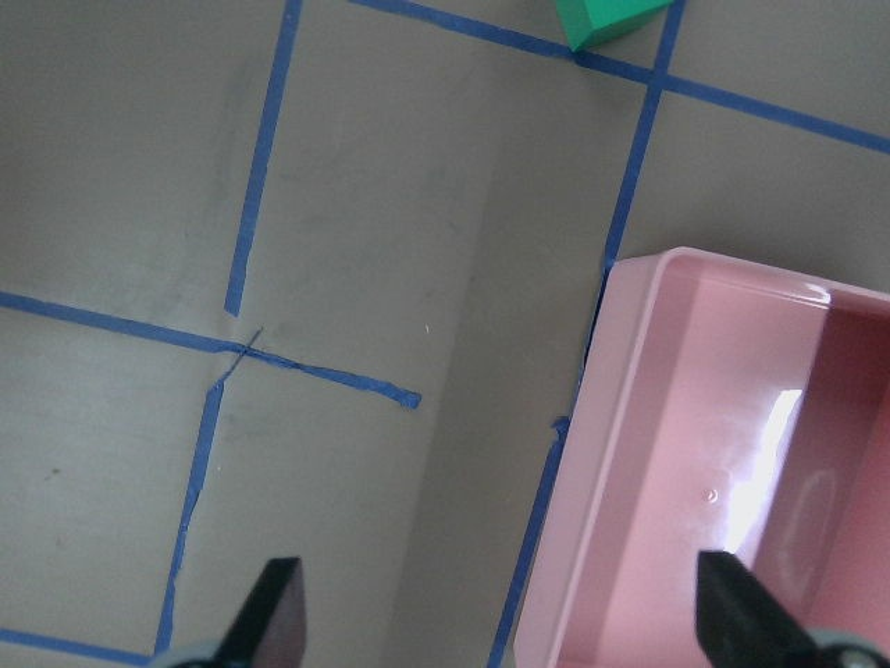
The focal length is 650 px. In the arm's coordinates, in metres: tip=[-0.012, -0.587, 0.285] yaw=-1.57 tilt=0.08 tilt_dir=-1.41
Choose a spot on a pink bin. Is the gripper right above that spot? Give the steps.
Pink bin: pixel (730, 430)
Spot straight below the gripper: (437, 384)
Offset right in the picture: about 0.207 m
Offset up in the picture: about -0.040 m
Picture right, in the arm's axes = (cos(yaw), sin(yaw)) = (cos(-1.57), sin(-1.57)) = (0.001, -1.000)
Picture up, in the arm's axes = (-sin(yaw), cos(yaw)) = (1.000, 0.001)
Move = offset right * picture right + offset up * picture up = 0.207 * (0.001, -1.000) + (-0.040) * (1.000, 0.001) = (-0.040, -0.207) m
Target = tip + move = (-0.012, -0.587) + (-0.040, -0.207) = (-0.052, -0.794) m
Length of the move = sqrt((-0.040)^2 + (-0.207)^2) = 0.211 m
Lined up (within 0.02 m)? 0.211 >= 0.02, so no
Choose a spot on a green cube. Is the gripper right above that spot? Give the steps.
Green cube: pixel (591, 21)
Spot straight below the gripper: (437, 384)
Offset right in the picture: about 0.089 m
Offset up in the picture: about 0.216 m
Picture right, in the arm's axes = (cos(yaw), sin(yaw)) = (cos(-1.57), sin(-1.57)) = (0.001, -1.000)
Picture up, in the arm's axes = (-sin(yaw), cos(yaw)) = (1.000, 0.001)
Move = offset right * picture right + offset up * picture up = 0.089 * (0.001, -1.000) + 0.216 * (1.000, 0.001) = (0.216, -0.089) m
Target = tip + move = (-0.012, -0.587) + (0.216, -0.089) = (0.204, -0.676) m
Length of the move = sqrt(0.216^2 + (-0.089)^2) = 0.234 m
Lined up (within 0.02 m)? 0.234 >= 0.02, so no
